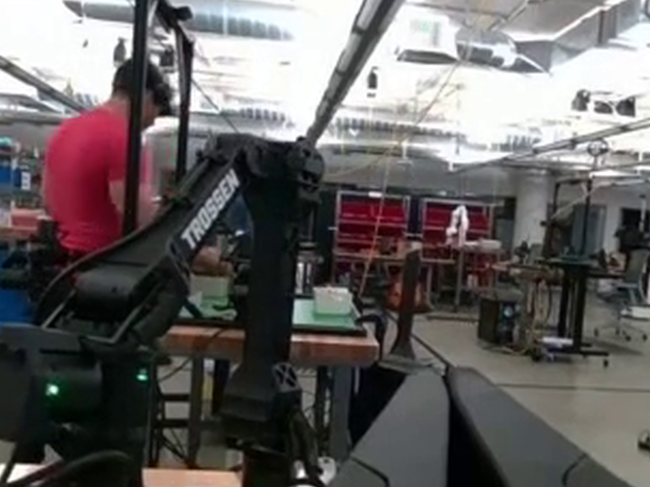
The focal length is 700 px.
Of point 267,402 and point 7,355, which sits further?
point 267,402

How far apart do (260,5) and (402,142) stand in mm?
1512

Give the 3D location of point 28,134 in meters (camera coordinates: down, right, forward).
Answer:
(-0.825, -2.252, 5.546)

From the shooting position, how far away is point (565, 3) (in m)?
5.088

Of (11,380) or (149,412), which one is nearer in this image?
(11,380)

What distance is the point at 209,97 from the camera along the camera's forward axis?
18.254 ft

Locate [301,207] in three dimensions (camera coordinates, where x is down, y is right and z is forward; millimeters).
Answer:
(-35, -22, 706)

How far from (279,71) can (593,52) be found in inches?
97.19

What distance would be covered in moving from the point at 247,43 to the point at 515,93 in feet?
7.028

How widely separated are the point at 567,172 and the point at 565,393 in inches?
76.72

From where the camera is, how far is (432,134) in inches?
225.62

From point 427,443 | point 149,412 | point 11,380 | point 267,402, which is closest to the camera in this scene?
point 427,443

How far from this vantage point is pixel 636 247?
547.6 centimetres

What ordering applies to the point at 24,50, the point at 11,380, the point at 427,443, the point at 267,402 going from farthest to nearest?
the point at 24,50
the point at 267,402
the point at 11,380
the point at 427,443

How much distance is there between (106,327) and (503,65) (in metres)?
5.446

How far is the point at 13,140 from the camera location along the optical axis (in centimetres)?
548.7

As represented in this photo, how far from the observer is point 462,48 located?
5.523 meters

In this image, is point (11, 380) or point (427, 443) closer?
point (427, 443)

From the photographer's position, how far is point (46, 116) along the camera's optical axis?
5.540 m

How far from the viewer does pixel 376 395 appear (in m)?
2.778

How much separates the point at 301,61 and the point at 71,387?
5.252 metres

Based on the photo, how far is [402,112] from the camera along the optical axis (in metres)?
5.718

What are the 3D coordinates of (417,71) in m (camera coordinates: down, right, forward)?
(-1.364, 0.749, 5.655)
